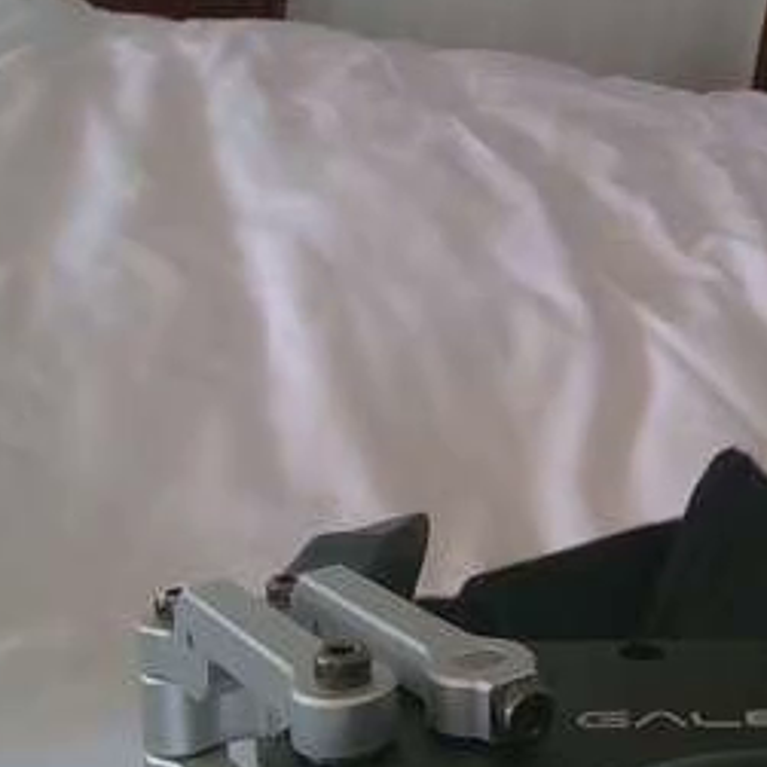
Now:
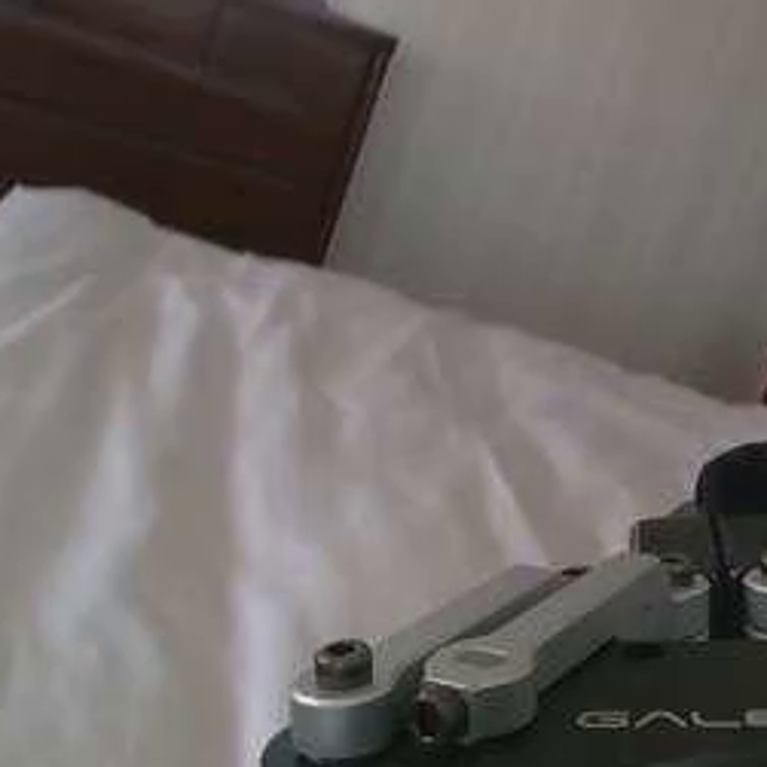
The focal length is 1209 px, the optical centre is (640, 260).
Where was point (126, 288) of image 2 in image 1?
[77, 51]
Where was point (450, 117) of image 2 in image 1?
out of view
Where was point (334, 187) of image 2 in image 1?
out of view
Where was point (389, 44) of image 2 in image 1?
out of view
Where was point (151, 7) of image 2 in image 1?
out of view
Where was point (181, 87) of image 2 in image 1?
out of view
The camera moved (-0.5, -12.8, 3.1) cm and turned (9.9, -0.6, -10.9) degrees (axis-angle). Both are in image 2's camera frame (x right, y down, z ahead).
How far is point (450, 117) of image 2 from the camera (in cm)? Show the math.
Match in image 1: out of view, so can't triangulate
Estimated depth ≈ 339.4 cm
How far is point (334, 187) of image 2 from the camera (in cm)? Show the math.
Match in image 1: out of view, so can't triangulate
Estimated depth ≈ 285.6 cm
